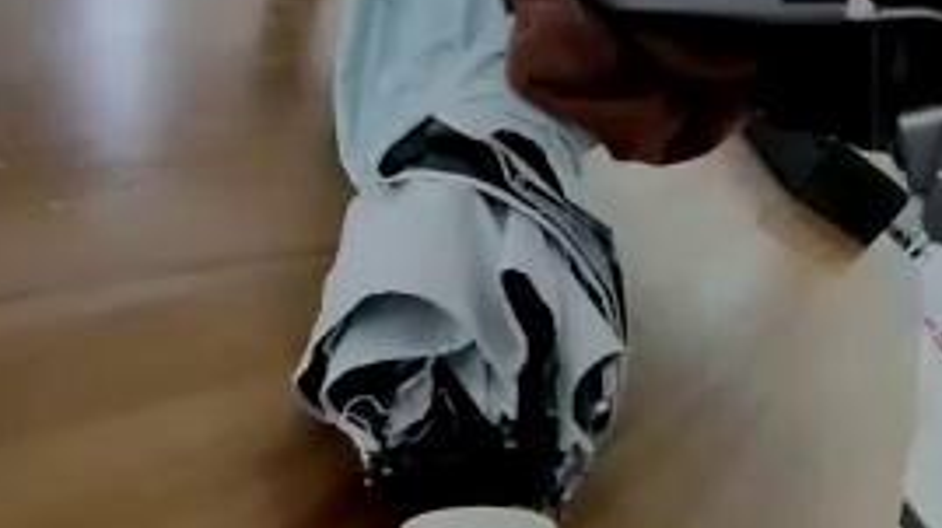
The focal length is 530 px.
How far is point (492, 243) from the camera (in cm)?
11.2
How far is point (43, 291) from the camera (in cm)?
11.8
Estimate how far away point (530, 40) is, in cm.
14.1
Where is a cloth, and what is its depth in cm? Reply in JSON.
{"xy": [463, 351], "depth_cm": 10.4}
